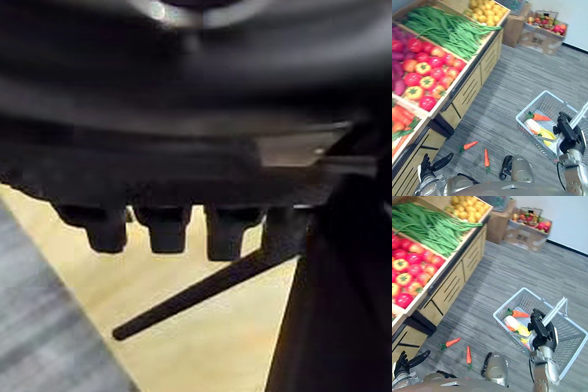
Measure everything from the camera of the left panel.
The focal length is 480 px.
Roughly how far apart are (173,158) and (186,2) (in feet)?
0.068

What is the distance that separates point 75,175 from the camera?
2.89 inches

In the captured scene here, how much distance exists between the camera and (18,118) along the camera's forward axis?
0.058 metres

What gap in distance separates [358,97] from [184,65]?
1.8 centimetres

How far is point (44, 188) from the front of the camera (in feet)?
0.261

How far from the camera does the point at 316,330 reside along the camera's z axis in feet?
0.198

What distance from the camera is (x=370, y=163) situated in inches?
2.51

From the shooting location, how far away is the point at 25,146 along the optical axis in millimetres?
64

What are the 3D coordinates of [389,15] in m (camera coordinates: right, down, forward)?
(0.018, -0.016, 0.048)

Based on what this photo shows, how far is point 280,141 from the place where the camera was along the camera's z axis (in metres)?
0.060

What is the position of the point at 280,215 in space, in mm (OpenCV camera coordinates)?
(14, 4, 83)

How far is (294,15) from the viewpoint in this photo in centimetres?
4.9

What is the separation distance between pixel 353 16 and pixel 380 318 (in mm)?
30

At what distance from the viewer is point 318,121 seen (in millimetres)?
56

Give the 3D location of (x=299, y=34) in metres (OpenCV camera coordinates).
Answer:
(0.010, -0.015, 0.049)

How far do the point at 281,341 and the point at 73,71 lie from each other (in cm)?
4.8

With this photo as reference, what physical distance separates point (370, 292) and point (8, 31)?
0.149 ft
